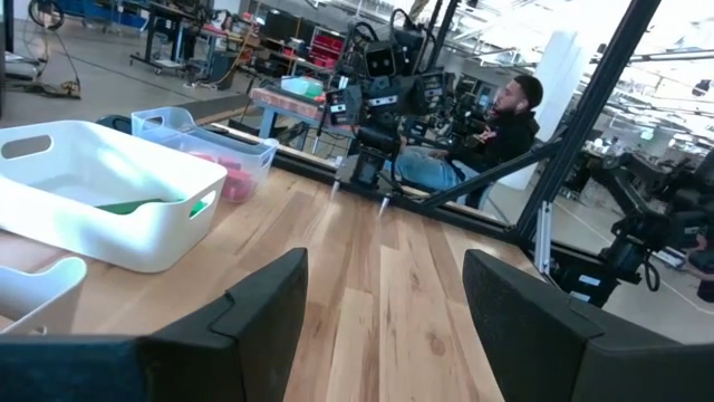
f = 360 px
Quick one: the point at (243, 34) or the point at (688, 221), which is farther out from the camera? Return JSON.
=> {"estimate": "point at (243, 34)"}
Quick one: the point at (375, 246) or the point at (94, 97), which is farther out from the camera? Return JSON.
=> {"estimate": "point at (94, 97)"}
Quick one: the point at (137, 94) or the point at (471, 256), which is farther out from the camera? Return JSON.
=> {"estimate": "point at (137, 94)"}
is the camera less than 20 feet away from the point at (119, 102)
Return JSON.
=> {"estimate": true}
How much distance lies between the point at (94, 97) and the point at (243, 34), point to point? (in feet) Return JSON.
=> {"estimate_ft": 6.6}
